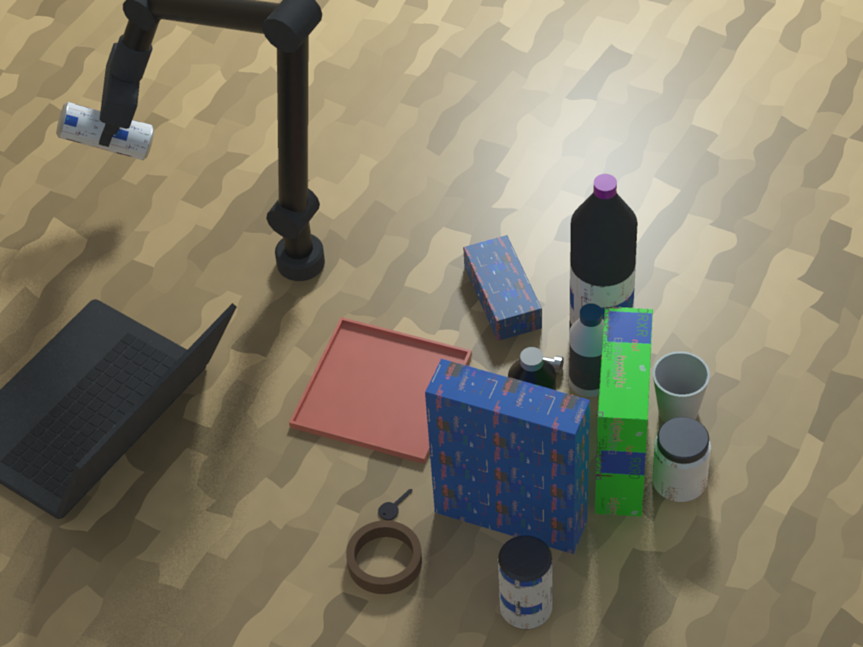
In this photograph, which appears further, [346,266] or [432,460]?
[346,266]

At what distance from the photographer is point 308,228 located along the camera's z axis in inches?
112.49

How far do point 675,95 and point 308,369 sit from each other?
29.52 inches

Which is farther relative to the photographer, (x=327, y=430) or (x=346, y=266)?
(x=346, y=266)

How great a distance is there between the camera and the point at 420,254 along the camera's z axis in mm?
2932

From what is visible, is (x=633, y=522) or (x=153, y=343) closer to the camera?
(x=633, y=522)

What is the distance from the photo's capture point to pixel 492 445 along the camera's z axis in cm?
247.7

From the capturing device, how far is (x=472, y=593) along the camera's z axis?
2.570 m

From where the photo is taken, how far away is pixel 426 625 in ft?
8.344

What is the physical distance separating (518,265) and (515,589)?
56.4cm

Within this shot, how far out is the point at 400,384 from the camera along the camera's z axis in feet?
9.121

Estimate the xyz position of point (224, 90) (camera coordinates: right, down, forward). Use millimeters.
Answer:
(-324, -364, 3163)

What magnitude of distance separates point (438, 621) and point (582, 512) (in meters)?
0.231

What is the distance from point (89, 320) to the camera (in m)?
2.866

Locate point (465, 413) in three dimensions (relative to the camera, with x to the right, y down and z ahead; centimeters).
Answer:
(4.1, 10.9, 244.6)

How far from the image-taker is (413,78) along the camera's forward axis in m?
3.160

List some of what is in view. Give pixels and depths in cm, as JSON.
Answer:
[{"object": "can", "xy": [92, 129], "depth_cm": 290.4}, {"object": "bottle", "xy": [586, 351], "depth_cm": 267.9}]

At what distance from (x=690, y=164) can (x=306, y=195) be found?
60.3cm
